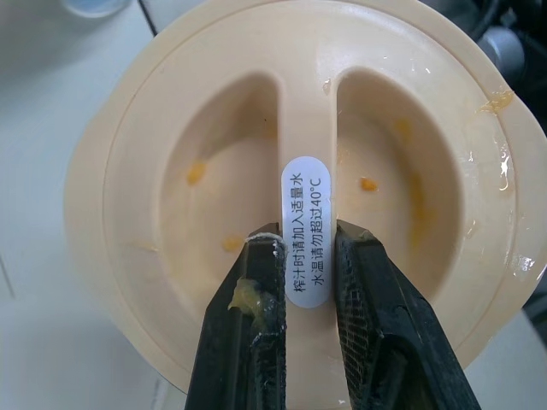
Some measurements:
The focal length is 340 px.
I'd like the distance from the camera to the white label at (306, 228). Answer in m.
0.092 metres.
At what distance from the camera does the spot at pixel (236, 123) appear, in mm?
109 millimetres.
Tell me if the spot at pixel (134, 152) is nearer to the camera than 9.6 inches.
Yes.
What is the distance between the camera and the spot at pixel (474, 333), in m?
0.098 metres.
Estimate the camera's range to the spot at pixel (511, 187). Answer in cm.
9.9 centimetres.
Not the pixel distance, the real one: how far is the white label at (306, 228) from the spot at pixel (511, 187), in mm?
64 millimetres.
